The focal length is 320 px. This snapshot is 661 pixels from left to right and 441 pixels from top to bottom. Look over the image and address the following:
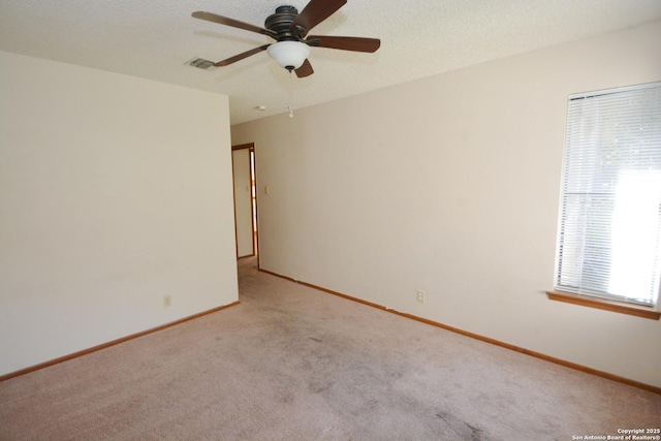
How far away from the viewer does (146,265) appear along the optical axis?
3.08 m

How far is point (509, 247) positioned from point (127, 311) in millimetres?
3484

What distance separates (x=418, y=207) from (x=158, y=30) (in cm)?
253

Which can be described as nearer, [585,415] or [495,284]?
[585,415]

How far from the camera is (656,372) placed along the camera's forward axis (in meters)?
2.13

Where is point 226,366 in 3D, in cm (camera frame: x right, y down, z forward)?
(-83, 117, 255)

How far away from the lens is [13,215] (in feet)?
7.80

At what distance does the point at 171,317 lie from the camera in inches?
130

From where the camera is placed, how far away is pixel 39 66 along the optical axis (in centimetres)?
243

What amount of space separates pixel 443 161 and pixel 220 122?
2.41m

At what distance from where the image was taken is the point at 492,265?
9.07 ft

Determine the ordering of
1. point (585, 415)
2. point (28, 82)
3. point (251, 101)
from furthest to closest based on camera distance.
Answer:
point (251, 101), point (28, 82), point (585, 415)

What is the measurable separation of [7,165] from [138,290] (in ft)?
4.58

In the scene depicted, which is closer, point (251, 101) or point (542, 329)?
point (542, 329)

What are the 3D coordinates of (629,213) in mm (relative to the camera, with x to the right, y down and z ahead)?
(2052, -50, 2178)

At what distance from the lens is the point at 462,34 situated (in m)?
2.14

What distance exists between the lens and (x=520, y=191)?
2568 millimetres

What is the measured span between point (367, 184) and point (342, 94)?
1038 millimetres

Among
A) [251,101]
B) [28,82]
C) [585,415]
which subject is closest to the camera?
[585,415]

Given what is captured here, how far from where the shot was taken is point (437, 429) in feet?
6.17

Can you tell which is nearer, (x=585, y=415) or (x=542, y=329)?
(x=585, y=415)

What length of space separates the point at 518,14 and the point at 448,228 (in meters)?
1.71

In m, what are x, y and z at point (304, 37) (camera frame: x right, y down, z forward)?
(-0.14, -0.96, 1.67)
